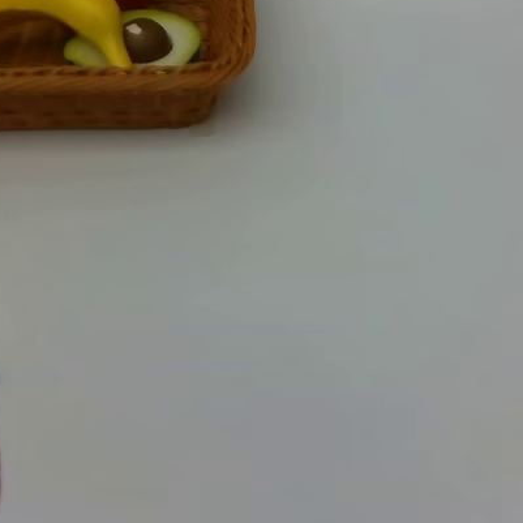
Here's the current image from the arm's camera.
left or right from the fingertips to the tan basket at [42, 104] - Left.
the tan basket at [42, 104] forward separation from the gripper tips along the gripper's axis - 37.1 cm.
